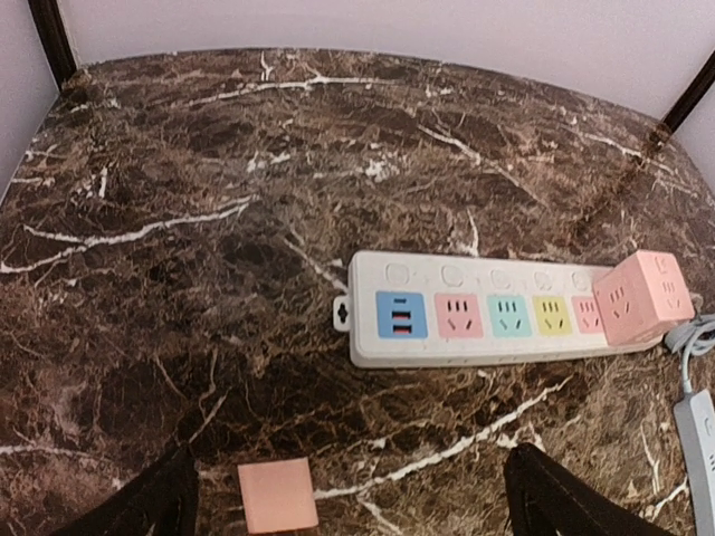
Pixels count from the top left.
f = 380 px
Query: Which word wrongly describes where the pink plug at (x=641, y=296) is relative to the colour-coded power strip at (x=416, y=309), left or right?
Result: Left.
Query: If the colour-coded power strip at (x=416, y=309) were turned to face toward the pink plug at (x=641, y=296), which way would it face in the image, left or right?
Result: Right.
